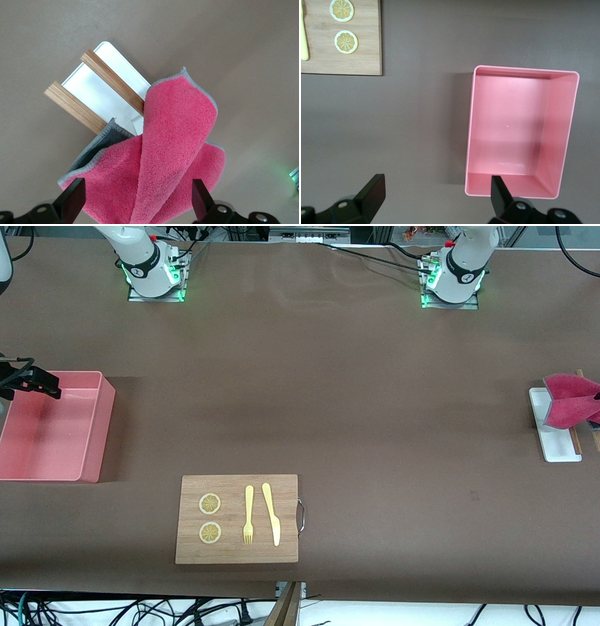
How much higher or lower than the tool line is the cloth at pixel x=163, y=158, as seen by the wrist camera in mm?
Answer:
19 millimetres up
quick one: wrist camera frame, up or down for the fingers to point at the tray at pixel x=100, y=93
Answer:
up
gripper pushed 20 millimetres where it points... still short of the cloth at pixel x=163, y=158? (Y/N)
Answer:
N
